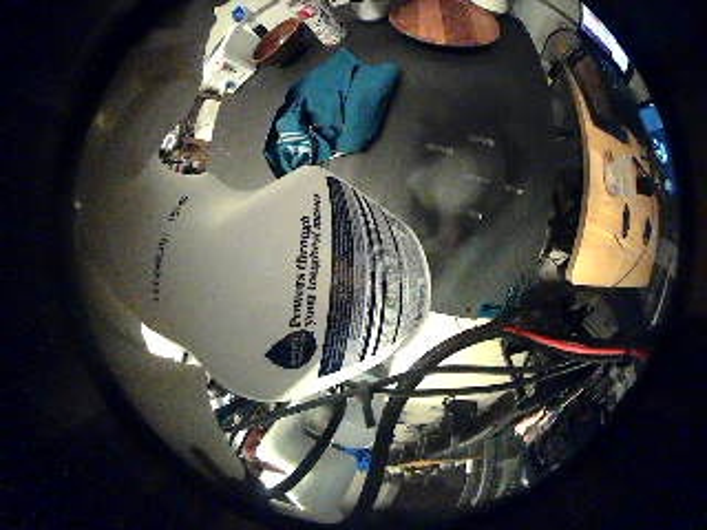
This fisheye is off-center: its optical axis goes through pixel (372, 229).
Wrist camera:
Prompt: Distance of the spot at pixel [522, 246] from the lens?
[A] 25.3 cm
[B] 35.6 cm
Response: A

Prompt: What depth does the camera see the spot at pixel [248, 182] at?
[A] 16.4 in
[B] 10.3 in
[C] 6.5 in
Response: A

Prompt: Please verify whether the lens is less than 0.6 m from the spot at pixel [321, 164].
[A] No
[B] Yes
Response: B

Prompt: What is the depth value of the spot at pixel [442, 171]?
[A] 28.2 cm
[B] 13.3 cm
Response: A

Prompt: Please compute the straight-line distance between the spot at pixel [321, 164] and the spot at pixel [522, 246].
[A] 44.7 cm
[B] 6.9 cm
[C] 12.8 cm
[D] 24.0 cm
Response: A

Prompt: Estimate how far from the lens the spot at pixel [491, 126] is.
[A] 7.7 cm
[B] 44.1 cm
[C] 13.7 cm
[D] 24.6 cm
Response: D

